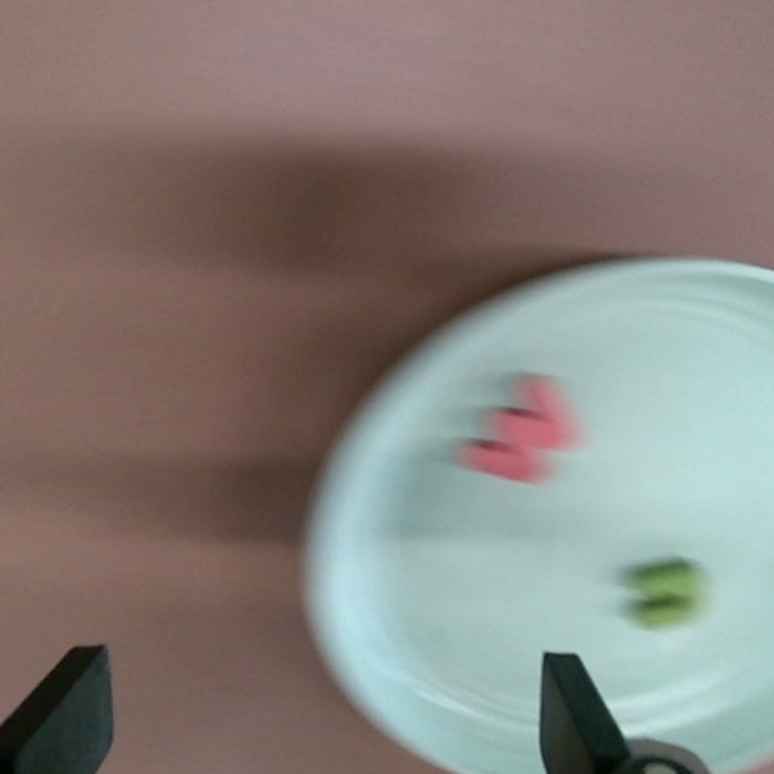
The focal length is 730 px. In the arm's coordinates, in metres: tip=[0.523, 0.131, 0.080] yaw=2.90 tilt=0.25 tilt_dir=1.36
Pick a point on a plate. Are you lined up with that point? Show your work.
Plate: at (739, 535)
Going straight down, the gripper lands at: (341, 524)
Offset right in the picture ≈ 0.134 m
Offset up in the picture ≈ -0.018 m
Picture right, in the arm's axes = (cos(yaw), sin(yaw)) = (cos(2.90), sin(2.90)) = (-0.971, 0.239)
Picture up, in the arm's axes = (-sin(yaw), cos(yaw)) = (-0.239, -0.971)
Move = offset right × picture right + offset up × picture up = 0.134 × (-0.971, 0.239) + (-0.018) × (-0.239, -0.971) = (-0.126, 0.050) m
New position = tip + move = (0.523, 0.131) + (-0.126, 0.050) = (0.397, 0.181) m
Length of the move = √((-0.126)² + 0.050²) = 0.136 m
Lined up (within 0.02 m)? 0.136 ≥ 0.02, so no
